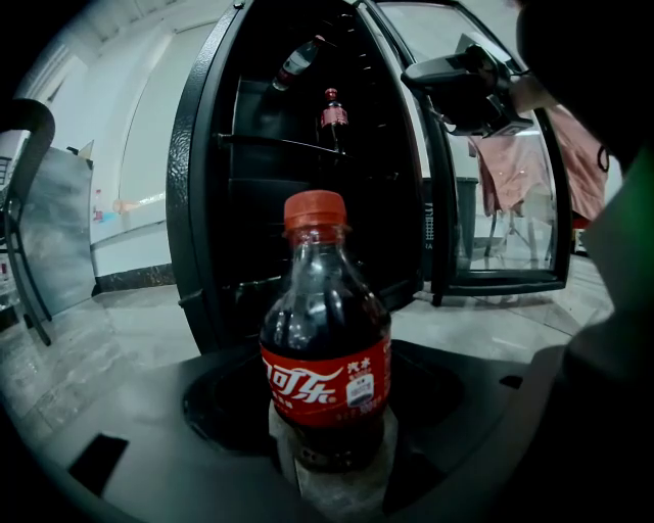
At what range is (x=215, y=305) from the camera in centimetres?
10.6

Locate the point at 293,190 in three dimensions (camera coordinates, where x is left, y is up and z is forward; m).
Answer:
(0.071, 0.154, 0.303)

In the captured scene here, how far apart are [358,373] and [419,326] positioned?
194mm

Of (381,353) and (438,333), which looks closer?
(381,353)

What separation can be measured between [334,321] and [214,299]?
3.80 inches

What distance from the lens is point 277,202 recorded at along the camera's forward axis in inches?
11.27

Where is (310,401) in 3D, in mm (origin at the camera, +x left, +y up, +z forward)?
(11, -88, 78)

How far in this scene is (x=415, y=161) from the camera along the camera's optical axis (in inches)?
10.32

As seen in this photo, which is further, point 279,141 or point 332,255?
point 279,141

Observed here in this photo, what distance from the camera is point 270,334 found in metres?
0.091

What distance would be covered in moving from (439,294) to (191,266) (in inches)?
14.28

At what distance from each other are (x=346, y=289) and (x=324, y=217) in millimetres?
50

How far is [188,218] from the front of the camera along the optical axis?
0.090m

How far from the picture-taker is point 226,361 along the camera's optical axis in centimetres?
8.5

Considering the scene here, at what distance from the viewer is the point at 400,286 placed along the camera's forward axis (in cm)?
25.1

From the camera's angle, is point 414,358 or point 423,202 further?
point 423,202

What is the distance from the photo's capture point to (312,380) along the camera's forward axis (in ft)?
0.252

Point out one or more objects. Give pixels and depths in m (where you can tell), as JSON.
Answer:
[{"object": "upright dark plastic soda bottle", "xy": [327, 358], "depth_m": 0.076}, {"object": "tall black fridge", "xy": [257, 152]}]
